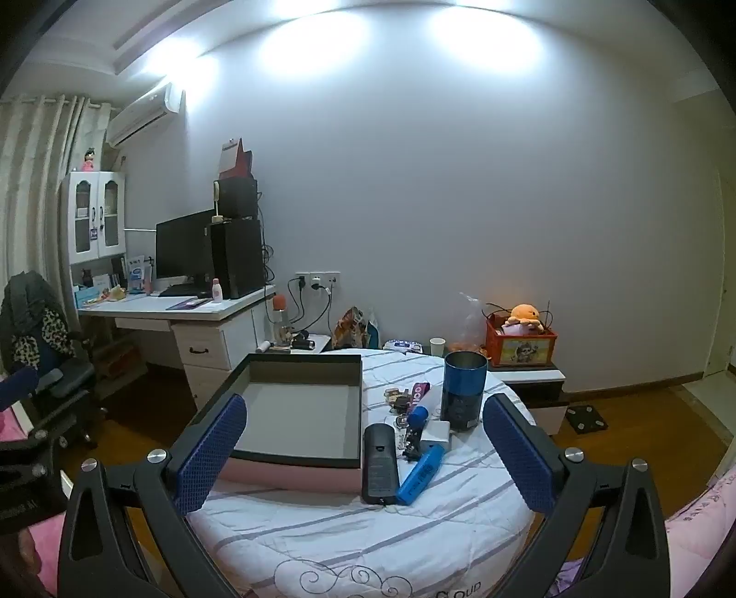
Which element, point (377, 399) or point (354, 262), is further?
point (354, 262)

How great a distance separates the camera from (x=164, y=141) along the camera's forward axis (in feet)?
4.368

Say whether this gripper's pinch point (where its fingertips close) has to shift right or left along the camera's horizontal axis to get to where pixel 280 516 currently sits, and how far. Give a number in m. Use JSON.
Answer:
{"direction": "left", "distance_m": 0.090}

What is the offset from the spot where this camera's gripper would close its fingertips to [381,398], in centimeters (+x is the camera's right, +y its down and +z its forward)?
(3.1, 11.0, 34.7)

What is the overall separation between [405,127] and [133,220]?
1982mm

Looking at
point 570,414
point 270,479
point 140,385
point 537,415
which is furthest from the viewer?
point 140,385

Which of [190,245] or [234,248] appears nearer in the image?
[234,248]

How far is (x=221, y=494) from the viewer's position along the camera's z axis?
10.26 inches

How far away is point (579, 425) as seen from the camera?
1.129 meters

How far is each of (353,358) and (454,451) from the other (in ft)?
0.865

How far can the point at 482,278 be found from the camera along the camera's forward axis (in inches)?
50.53

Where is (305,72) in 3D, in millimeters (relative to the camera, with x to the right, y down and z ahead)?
(-312, -1313, 1109)

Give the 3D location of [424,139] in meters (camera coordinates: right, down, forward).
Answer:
(0.296, -0.826, 1.142)

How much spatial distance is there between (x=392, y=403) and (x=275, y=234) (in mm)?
1211

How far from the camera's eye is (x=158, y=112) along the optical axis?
1.144 m

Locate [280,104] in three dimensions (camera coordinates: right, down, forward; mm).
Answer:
(-444, -1131, 1185)

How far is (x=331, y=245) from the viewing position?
137.3 cm

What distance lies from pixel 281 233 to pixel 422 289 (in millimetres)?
772

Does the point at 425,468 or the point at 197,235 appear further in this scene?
the point at 197,235

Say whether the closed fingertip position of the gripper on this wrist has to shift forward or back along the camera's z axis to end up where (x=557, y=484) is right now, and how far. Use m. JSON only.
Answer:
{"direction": "back", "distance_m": 0.076}

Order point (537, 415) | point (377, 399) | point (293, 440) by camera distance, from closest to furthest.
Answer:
point (293, 440) → point (377, 399) → point (537, 415)

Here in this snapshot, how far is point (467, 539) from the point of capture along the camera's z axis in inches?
7.71

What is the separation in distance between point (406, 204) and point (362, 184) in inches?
9.16

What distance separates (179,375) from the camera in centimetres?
184.8

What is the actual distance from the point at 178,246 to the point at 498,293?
5.705 feet

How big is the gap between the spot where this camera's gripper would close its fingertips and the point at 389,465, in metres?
0.232

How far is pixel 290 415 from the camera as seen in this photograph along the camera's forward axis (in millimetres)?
416
